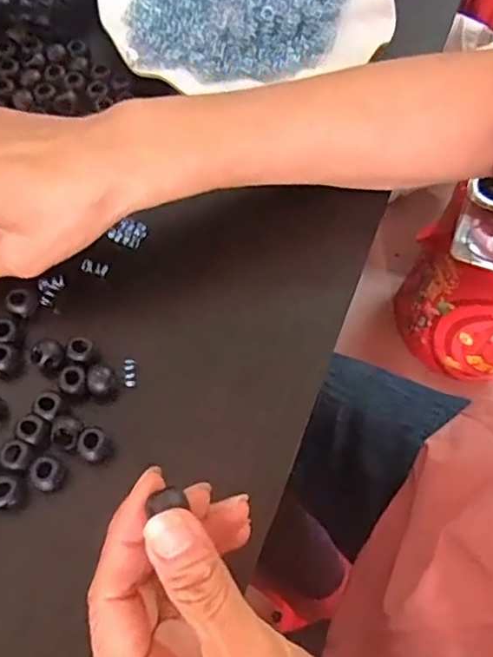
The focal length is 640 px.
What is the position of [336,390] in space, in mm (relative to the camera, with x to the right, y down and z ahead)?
(74, 51, 530)

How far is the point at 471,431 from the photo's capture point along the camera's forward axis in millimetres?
411

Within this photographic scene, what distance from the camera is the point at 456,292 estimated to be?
95.7cm

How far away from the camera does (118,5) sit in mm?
413

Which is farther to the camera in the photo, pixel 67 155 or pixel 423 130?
pixel 423 130

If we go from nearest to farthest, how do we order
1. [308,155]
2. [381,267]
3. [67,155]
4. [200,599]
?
[200,599] → [67,155] → [308,155] → [381,267]

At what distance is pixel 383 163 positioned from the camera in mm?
337

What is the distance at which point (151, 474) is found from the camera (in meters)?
0.232

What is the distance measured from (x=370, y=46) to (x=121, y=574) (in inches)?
13.37

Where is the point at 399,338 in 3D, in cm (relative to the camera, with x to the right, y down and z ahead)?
(28.5, 1.7, 119.2)

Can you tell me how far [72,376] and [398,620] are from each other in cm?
21.3

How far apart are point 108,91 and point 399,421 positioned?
1.070 feet

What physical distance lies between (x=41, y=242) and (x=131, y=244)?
0.208 feet

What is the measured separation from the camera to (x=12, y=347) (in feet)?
1.038

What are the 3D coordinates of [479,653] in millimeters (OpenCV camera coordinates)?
(113, 158, 314)

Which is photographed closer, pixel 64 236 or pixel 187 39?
pixel 64 236

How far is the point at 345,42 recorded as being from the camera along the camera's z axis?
1.351 feet

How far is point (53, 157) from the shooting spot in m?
0.286

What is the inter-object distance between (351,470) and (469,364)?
0.625 m

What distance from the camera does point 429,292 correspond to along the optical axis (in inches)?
40.34

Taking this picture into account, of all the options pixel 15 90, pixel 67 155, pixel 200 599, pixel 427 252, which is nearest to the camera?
pixel 200 599

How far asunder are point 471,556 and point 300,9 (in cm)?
34.2
